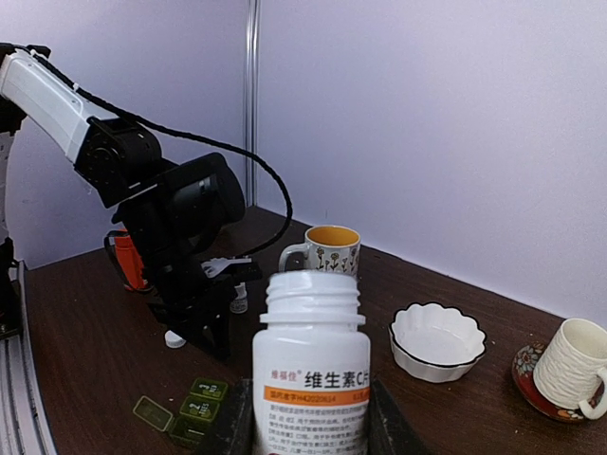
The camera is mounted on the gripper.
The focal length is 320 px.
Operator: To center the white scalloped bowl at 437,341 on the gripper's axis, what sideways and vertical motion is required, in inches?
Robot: right: 7.4, then down: 9.4
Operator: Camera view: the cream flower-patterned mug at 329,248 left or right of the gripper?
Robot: right
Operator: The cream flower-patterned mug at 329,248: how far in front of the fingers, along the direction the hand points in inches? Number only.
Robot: 13.7
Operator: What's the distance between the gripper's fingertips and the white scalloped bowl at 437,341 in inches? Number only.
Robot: 15.7
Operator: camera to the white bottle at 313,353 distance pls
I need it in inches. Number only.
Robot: 3.0
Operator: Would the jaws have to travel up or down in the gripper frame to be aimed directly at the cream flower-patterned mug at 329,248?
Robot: down
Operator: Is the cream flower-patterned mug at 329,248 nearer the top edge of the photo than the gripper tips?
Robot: yes
